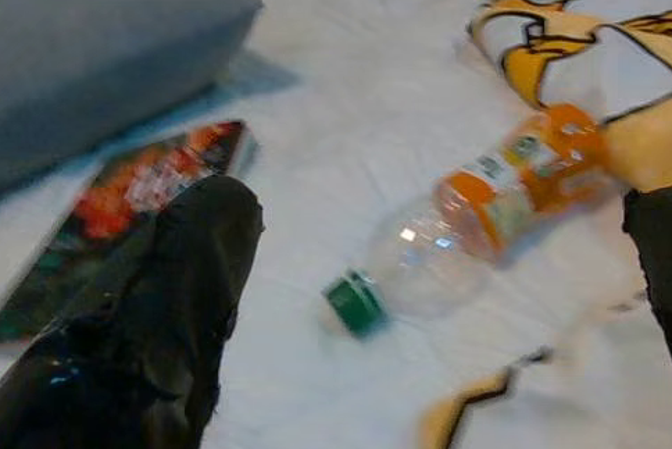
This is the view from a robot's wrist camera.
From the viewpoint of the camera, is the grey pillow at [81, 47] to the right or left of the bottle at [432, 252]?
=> left
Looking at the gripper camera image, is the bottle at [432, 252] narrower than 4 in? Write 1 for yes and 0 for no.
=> 1
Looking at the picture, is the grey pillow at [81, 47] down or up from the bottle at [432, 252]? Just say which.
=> up
